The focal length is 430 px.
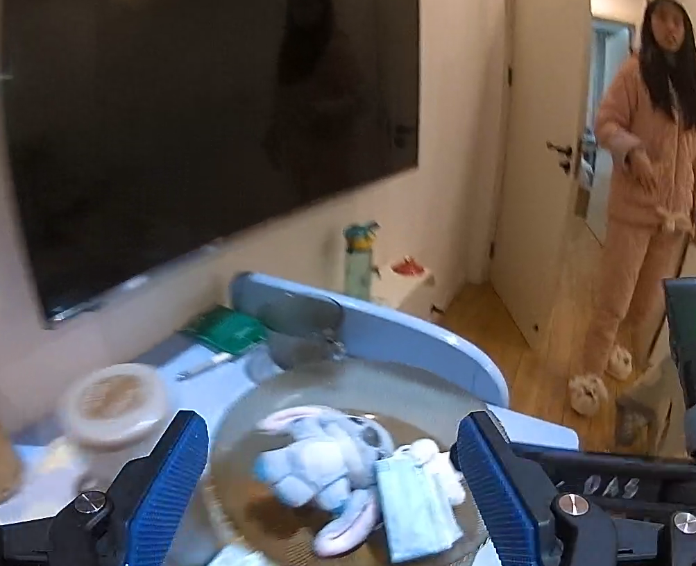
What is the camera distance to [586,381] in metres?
1.571

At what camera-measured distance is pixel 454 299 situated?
2412 mm

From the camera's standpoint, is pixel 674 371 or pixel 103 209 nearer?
pixel 103 209

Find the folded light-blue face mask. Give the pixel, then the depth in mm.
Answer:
(413, 508), 297 mm

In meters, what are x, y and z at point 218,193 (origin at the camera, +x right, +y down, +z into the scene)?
(-0.156, -0.110, 0.496)

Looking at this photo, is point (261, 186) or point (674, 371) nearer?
point (261, 186)

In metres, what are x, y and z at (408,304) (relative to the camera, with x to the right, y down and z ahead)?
(0.169, 0.060, 1.191)

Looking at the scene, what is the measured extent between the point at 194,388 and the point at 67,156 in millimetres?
316

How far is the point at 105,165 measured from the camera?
351 millimetres

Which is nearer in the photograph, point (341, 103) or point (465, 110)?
point (341, 103)

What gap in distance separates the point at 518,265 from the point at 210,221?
6.965ft

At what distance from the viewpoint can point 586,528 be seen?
0.062 m

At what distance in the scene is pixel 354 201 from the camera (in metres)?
1.032

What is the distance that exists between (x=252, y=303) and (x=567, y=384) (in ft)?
5.514

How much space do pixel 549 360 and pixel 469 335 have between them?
1.434ft

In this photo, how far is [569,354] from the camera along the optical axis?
1.977 meters

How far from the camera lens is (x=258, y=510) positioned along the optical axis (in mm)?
288

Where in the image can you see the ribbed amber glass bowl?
[264, 529]

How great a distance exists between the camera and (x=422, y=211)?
58.22 inches
